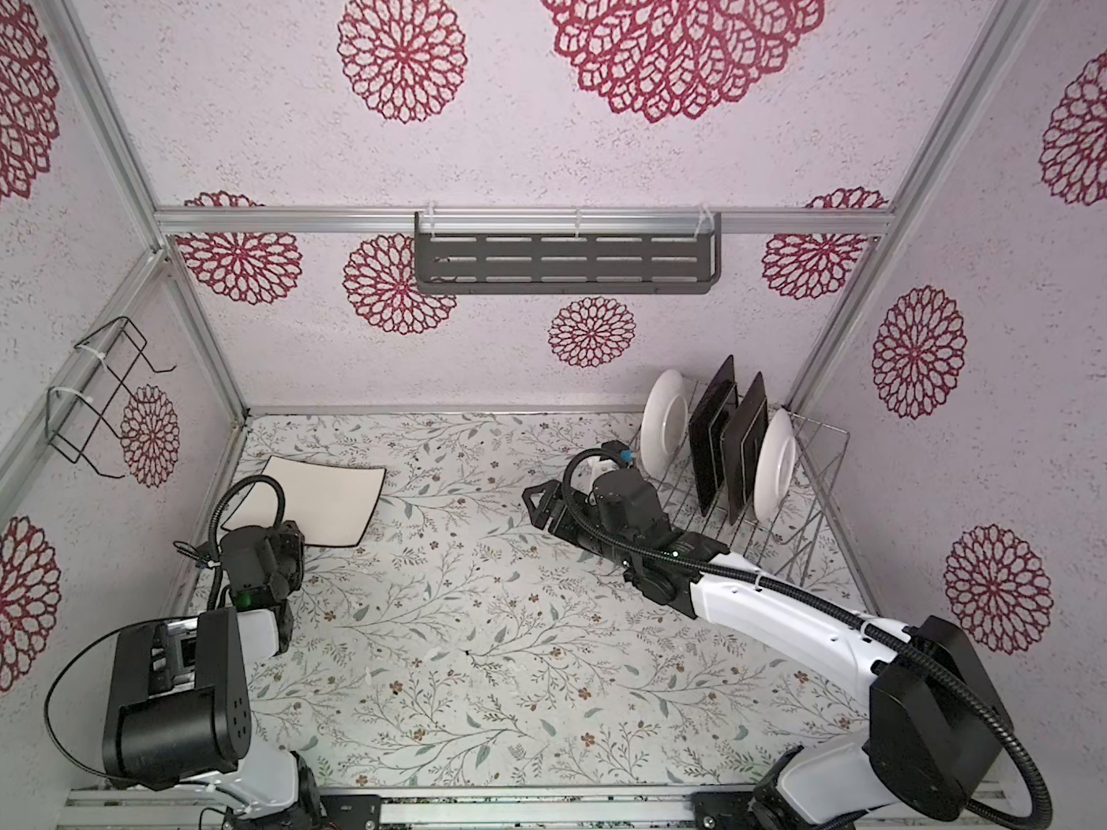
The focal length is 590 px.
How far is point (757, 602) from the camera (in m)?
0.541
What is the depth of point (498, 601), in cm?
96.6
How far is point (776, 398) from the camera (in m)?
1.267
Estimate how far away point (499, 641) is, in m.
0.923
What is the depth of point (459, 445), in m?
1.178
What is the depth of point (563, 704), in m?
0.863
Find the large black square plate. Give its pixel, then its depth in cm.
(716, 403), 98.0 cm
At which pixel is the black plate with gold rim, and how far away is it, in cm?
(741, 438), 93.2 cm
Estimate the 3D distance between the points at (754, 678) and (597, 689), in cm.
23.9
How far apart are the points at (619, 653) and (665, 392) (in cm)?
44.8
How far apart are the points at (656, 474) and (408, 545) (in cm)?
47.7
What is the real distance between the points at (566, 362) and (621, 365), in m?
0.113
